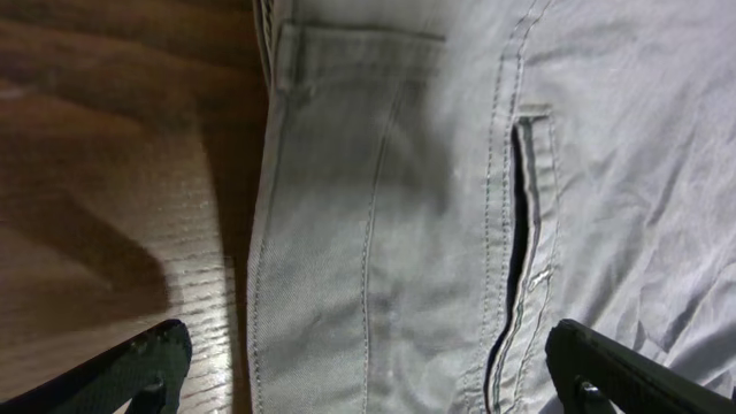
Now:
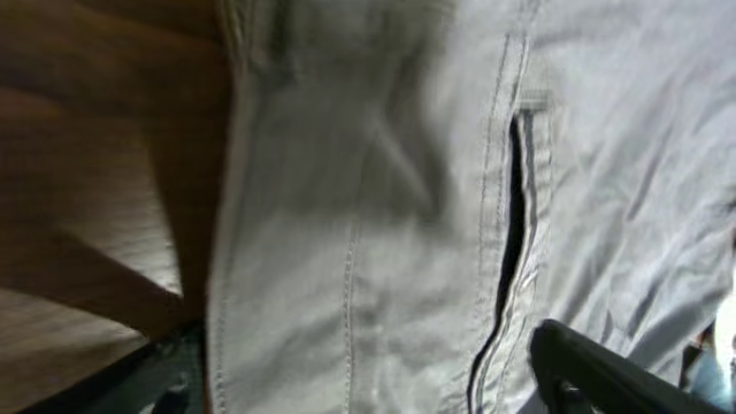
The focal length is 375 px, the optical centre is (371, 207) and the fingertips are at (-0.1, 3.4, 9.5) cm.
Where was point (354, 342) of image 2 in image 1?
[370, 326]
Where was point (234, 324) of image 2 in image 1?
[267, 299]
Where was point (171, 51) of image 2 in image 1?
[224, 82]
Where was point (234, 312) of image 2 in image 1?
[267, 287]
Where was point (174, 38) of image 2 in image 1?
[225, 72]
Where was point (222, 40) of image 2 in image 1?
[260, 71]
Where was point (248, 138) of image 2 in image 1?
[277, 144]
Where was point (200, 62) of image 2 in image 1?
[244, 90]
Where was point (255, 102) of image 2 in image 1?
[282, 115]
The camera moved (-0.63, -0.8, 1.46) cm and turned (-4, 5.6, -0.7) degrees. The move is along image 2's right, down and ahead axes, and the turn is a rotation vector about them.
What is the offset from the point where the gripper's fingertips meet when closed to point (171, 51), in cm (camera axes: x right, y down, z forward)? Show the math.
In image 1: (224, 82)
Lens distortion: small
Corrected for the turn = (224, 82) rotated by (4, -5.6, 0.7) degrees = (177, 43)
Parallax in y = 43 - 51 = -8 px, too small to triangulate
Depth ≈ 7.7 cm
Right of the camera = (x - centre x) * depth / focal length = (171 - 371) * 7.7 / 375 = -4.1 cm
Down from the camera = (y - centre y) * depth / focal length = (51 - 207) * 7.7 / 375 = -3.2 cm
From the fingertips = (right, down, depth) - fingertips = (-4.1, -3.2, 7.7) - (-0.1, 3.4, 9.5) = (-4.0, -6.6, -1.8) cm
Between the fingers? no
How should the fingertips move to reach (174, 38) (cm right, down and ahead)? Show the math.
In image 1: (225, 72)
Lens distortion: small
Corrected for the turn = (225, 72) rotated by (4, -5.6, 0.7) degrees = (178, 32)
Parallax in y = 32 - 38 = -6 px, too small to triangulate
Depth ≈ 7.6 cm
Right of the camera = (x - centre x) * depth / focal length = (174 - 371) * 7.6 / 375 = -4.0 cm
Down from the camera = (y - centre y) * depth / focal length = (38 - 207) * 7.6 / 375 = -3.4 cm
From the fingertips = (right, down, depth) - fingertips = (-4.0, -3.4, 7.6) - (-0.1, 3.4, 9.5) = (-3.9, -6.8, -1.9) cm
Between the fingers? no
